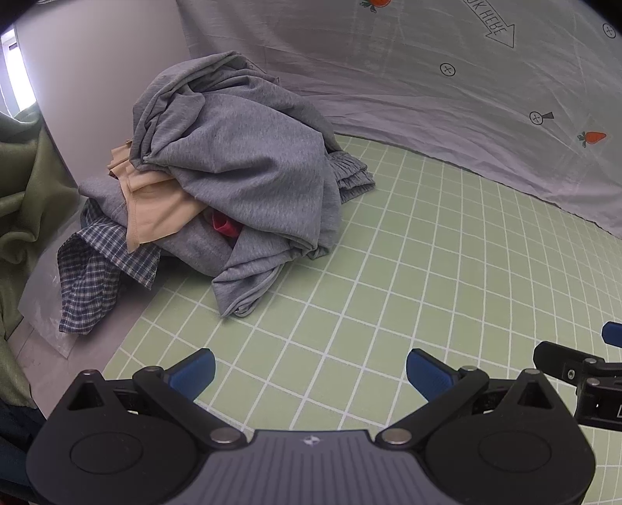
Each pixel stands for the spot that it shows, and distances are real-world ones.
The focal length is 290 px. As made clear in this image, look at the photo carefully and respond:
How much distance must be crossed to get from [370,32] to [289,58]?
0.188 metres

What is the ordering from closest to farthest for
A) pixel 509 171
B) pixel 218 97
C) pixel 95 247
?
pixel 95 247 < pixel 218 97 < pixel 509 171

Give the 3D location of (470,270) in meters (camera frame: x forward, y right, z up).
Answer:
(0.320, 0.193, 0.010)

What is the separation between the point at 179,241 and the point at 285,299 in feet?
0.423

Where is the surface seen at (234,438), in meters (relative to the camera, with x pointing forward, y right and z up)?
(0.058, -0.018, -0.036)

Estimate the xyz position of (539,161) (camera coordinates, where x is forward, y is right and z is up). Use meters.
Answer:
(0.413, 0.453, 0.235)

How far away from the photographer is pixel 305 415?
224 millimetres

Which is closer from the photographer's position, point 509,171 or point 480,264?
point 480,264

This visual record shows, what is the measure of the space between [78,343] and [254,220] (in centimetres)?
26.4

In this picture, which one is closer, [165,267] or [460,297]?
[460,297]

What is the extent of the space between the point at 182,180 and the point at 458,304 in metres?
0.322

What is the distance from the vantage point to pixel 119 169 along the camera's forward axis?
0.280 meters

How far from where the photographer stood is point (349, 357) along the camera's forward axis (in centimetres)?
25.7

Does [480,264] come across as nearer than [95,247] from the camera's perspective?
No

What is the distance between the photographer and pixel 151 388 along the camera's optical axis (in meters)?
0.076

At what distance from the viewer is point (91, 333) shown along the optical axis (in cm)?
27.0

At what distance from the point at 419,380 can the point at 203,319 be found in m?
0.233

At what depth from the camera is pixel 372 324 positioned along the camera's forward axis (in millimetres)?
279

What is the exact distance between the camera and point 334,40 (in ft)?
1.395

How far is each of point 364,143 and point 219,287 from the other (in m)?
0.423

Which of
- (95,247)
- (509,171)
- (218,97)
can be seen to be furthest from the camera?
(509,171)

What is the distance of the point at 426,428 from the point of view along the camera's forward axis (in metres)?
0.061

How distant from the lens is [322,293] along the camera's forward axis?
0.305 m
